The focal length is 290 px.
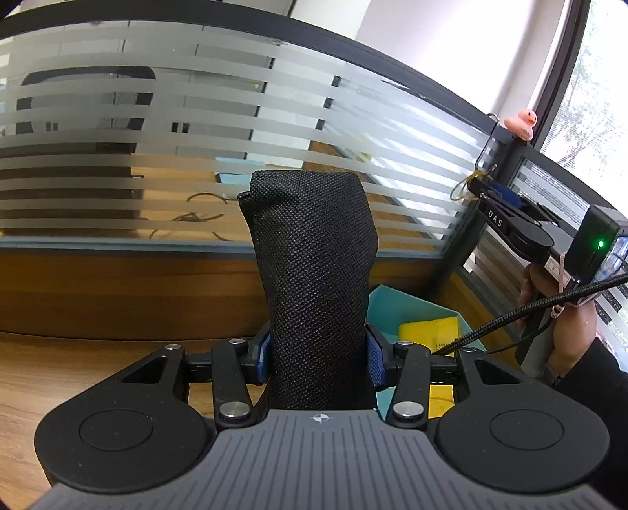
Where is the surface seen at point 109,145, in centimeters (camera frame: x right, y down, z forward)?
(-18.1, -9.9, 19.1)

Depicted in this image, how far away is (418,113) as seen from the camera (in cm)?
25.9

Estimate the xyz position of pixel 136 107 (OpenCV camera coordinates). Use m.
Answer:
(-0.151, -0.126, 0.182)

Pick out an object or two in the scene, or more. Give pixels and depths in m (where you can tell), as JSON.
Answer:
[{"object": "black woven shopping bag", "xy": [314, 275]}, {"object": "wooden desk", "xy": [59, 373]}, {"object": "teal bin", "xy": [416, 306], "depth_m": 0.442}, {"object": "striped glass partition", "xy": [157, 157]}]

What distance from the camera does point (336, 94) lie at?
22.5 cm

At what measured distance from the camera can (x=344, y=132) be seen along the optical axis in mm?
255

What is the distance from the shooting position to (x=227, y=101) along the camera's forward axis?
20.7 centimetres

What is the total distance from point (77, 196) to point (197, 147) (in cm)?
13.5

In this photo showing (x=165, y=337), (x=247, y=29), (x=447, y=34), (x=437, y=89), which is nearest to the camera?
(x=247, y=29)

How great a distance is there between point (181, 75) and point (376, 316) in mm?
418

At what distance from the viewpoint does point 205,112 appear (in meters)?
0.207

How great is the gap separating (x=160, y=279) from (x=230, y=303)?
9.7 cm

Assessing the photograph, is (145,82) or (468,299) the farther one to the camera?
(468,299)

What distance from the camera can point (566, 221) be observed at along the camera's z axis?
0.902ft

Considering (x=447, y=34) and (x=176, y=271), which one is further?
(x=447, y=34)

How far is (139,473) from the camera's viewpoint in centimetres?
3.7

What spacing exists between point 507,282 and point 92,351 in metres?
0.599

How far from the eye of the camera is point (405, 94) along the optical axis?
23.8 centimetres
